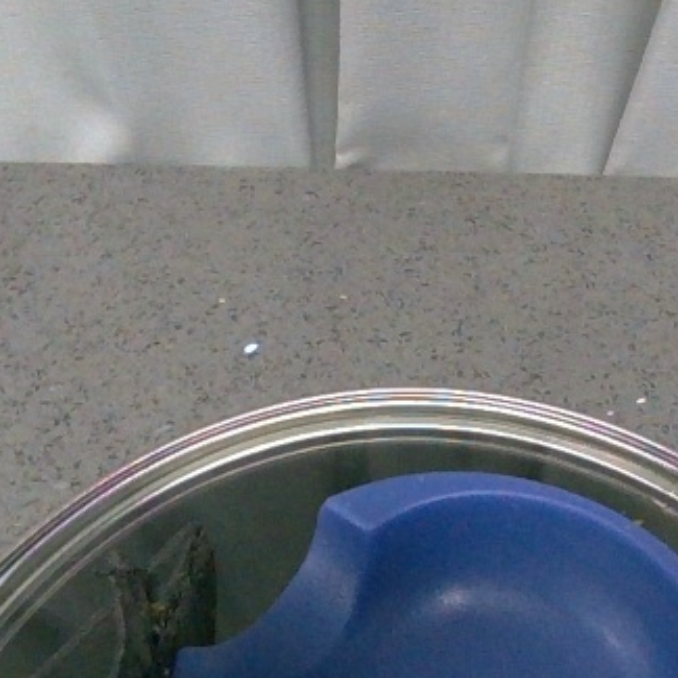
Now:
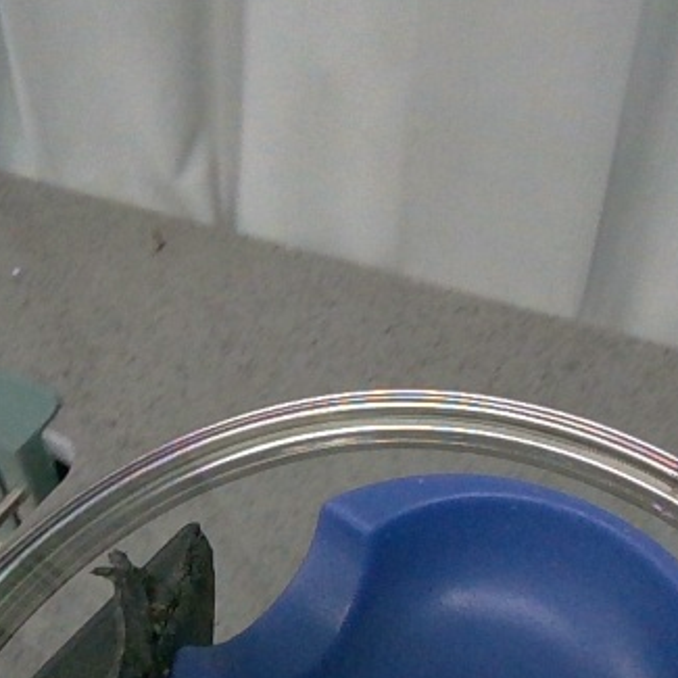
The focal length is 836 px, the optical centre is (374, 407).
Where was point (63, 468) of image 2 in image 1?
out of view
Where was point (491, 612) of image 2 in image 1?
moved
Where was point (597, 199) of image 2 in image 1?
out of view
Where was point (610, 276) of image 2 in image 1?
out of view
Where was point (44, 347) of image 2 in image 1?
out of view
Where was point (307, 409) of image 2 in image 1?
moved
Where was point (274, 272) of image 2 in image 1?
out of view
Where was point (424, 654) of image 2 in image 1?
moved
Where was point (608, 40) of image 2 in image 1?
out of view
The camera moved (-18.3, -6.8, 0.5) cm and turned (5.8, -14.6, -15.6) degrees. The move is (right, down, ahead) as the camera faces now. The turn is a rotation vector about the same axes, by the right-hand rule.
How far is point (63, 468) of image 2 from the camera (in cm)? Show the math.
Same point in image 1: out of view, so can't triangulate
Depth ≈ 36.5 cm
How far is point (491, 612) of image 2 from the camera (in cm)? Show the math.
Same point in image 1: it moved, so can't triangulate
Depth ≈ 8.7 cm
